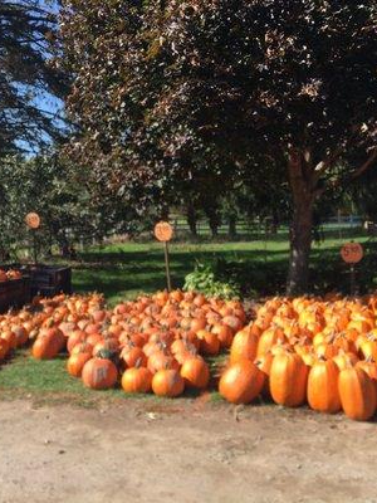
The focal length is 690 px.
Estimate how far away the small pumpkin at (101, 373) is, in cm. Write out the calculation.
Edge pixels: (81, 373), (118, 373)
Real size ≈ 33.0 cm
Size in pixels = 118 − 81 = 37 px
Depth = focal length × real size ÷ size in pixels = 690 × 33.0 ÷ 37 = 615.4 cm
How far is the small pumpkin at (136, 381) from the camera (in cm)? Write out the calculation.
Edge pixels: (120, 380), (152, 380)
Real size ≈ 27.4 cm
Size in pixels = 152 − 120 = 32 px
Depth = focal length × real size ÷ size in pixels = 690 × 27.4 ÷ 32 = 590.8 cm
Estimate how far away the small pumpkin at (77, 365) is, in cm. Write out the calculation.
Edge pixels: (85, 352), (72, 376)
Real size ≈ 25.9 cm
Size in pixels = √((85 − 72)² + (376 − 352)²) = 27 px
Depth = focal length × real size ÷ size in pixels = 690 × 25.9 ÷ 27 = 661.9 cm
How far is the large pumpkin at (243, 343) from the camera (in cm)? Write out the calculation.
Edge pixels: (244, 328), (243, 360)
Real size ≈ 30.0 cm
Size in pixels = √((244 − 243)² + (360 − 328)²) = 32 px
Depth = focal length × real size ÷ size in pixels = 690 × 30.0 ÷ 32 = 646.9 cm
